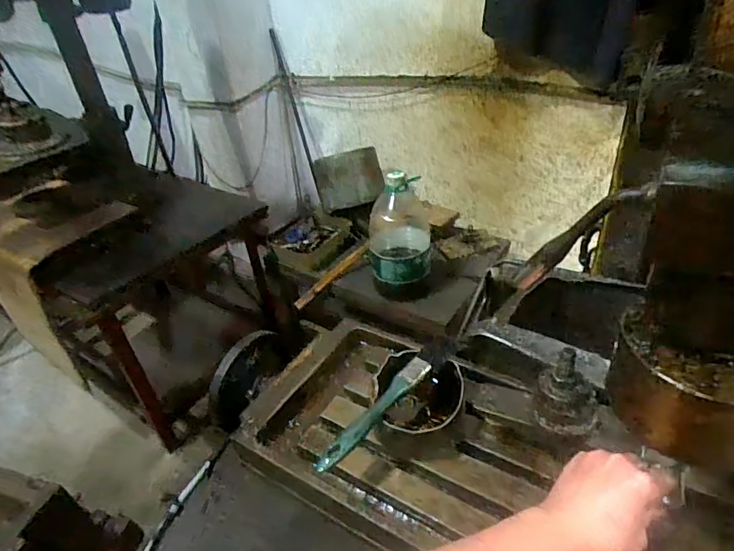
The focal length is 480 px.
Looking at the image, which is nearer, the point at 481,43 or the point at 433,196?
the point at 481,43

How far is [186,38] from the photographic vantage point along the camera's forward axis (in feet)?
5.963

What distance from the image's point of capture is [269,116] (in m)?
2.008

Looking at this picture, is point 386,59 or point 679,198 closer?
point 679,198

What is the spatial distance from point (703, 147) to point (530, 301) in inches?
23.50

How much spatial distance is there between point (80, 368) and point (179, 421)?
0.410 metres

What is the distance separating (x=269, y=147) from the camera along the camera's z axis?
2.089m

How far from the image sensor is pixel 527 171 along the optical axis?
1.601 meters

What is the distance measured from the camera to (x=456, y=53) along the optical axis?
1.523 m

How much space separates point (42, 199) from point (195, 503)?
1079mm

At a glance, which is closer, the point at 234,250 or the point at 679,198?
the point at 679,198

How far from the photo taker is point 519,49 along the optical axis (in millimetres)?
1390

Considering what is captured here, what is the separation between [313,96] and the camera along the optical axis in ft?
6.563

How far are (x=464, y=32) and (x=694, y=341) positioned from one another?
137.9 cm

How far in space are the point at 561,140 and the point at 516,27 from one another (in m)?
0.366

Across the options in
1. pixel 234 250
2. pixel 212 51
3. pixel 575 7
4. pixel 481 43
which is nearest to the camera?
pixel 575 7

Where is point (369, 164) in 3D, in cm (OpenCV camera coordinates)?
(1.0, -38.2, 164.6)

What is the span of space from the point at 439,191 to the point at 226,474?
4.115ft

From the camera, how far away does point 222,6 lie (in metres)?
1.739

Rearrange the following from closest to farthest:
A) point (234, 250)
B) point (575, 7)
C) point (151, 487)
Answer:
point (575, 7), point (151, 487), point (234, 250)

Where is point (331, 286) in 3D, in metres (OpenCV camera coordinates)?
(-0.119, 0.038, 1.598)

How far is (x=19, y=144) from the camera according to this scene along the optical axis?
1393mm

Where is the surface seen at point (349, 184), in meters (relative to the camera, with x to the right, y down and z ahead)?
(-0.060, -0.319, 1.685)
